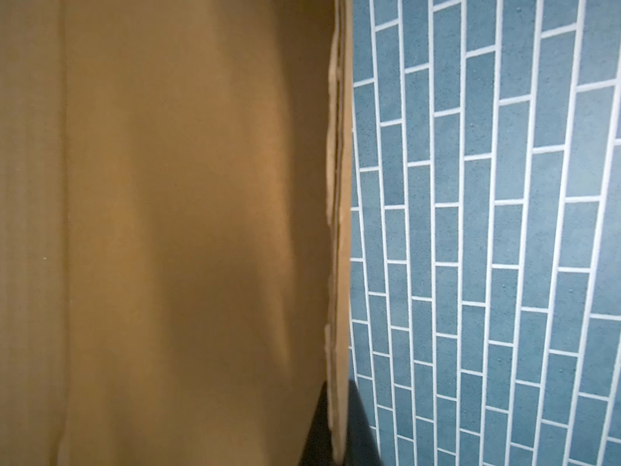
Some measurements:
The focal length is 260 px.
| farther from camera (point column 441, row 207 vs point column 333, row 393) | Point column 441, row 207. |
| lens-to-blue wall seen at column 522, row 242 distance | 355 mm. |
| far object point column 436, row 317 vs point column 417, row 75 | Point column 436, row 317. |
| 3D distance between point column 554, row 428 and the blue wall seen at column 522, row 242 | 307 mm. |
